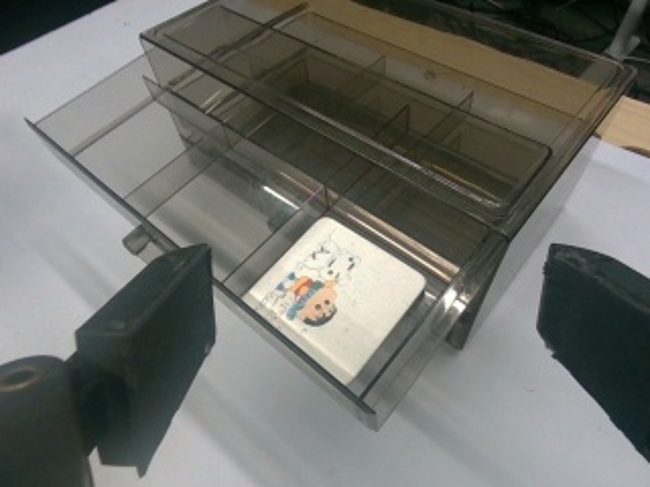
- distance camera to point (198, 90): 27 centimeters
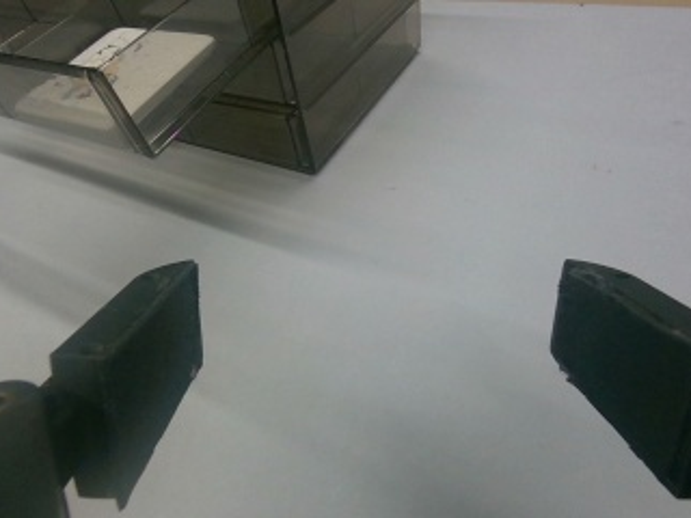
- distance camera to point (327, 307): 18 centimeters
